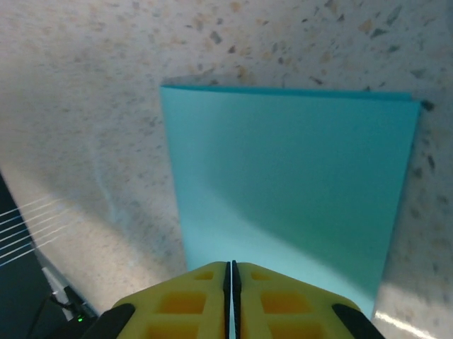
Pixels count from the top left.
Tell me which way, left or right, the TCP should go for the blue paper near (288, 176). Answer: right
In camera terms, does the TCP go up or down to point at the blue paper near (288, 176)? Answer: up
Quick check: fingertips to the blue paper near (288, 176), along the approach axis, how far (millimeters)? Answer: 15
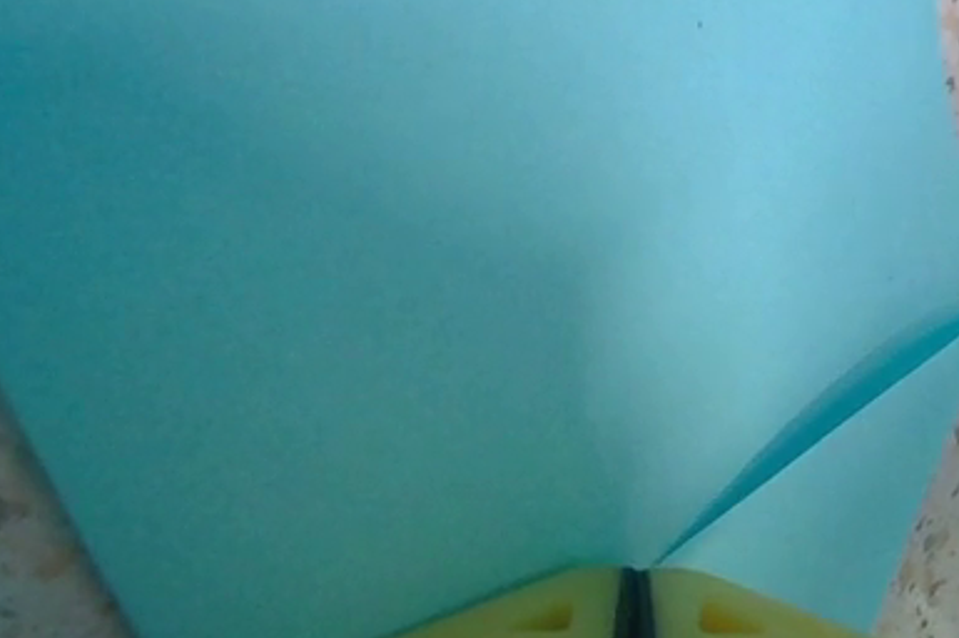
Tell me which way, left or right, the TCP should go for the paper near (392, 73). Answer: left
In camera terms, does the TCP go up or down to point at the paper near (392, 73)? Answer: up
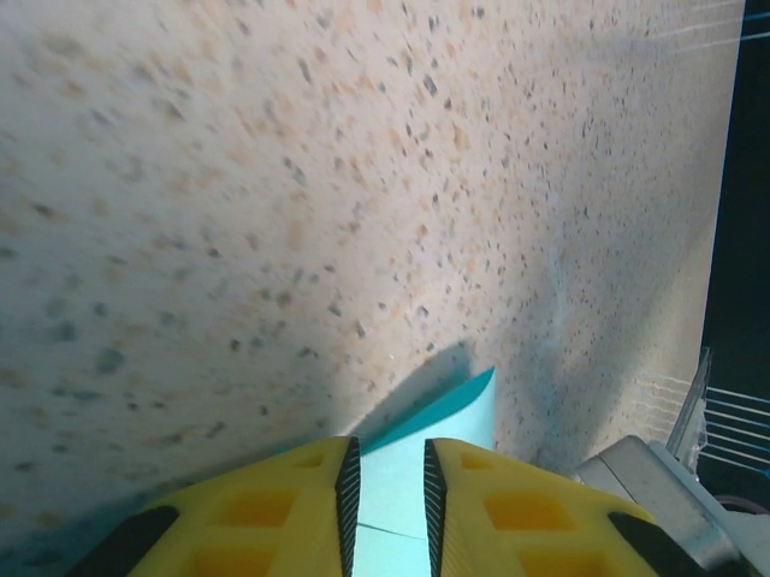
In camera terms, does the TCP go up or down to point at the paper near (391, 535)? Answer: down
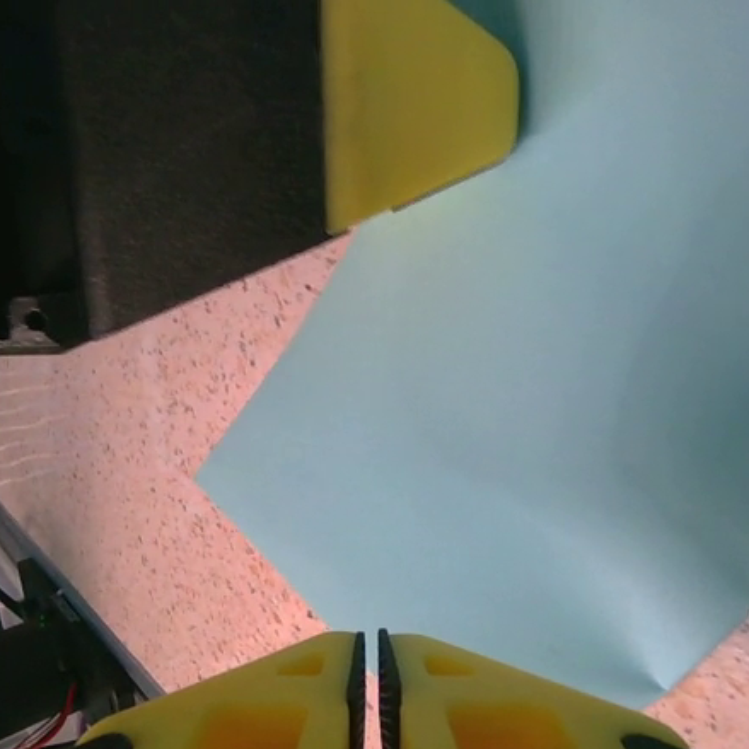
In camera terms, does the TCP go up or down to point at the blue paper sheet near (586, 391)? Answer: up
